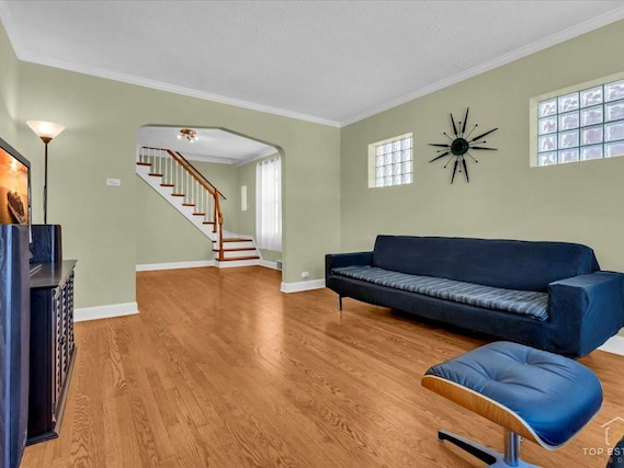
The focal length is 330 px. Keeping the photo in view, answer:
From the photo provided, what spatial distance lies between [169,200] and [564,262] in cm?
709

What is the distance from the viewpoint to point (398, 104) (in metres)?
4.29

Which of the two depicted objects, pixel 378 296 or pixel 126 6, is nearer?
pixel 126 6

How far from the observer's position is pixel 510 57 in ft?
10.2

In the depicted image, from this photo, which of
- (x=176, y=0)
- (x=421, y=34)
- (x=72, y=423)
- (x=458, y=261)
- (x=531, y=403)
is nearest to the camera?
(x=531, y=403)

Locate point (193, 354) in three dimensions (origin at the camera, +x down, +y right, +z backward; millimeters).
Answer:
(937, -920, -2555)

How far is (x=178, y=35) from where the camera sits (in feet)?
9.24

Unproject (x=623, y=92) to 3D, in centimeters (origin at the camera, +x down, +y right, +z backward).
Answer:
(-111, 245, -256)

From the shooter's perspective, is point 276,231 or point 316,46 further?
point 276,231

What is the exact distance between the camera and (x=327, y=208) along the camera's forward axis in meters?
5.23

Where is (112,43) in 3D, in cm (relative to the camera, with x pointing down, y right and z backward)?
(-171, -179, -295)

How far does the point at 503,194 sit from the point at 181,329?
134 inches

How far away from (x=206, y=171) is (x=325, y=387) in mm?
7280

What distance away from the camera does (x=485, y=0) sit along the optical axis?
2.38 meters

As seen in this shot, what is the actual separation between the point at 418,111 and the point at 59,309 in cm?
400

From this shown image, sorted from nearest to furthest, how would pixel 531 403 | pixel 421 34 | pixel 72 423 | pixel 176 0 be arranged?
1. pixel 531 403
2. pixel 72 423
3. pixel 176 0
4. pixel 421 34

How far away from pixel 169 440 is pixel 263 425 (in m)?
0.44

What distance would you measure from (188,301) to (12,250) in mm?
3344

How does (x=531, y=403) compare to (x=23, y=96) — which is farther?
(x=23, y=96)

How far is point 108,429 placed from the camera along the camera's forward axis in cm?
163

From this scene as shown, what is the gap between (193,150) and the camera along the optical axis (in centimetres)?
744

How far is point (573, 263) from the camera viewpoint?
2549mm

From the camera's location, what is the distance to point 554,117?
9.67 feet
